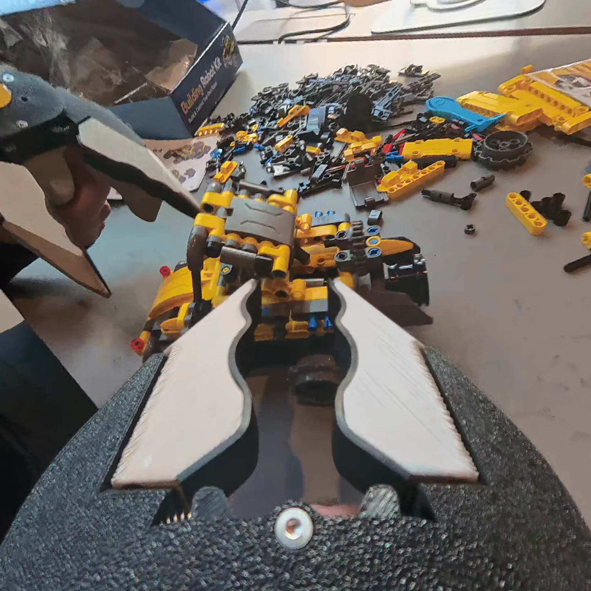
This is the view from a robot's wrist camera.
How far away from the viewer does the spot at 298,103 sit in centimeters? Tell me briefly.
About 42.1 centimetres from the camera.

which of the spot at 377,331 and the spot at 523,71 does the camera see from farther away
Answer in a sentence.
I'd go with the spot at 523,71.

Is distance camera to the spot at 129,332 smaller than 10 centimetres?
no

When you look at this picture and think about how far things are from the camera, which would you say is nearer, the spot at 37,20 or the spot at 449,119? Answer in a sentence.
The spot at 449,119 is closer.

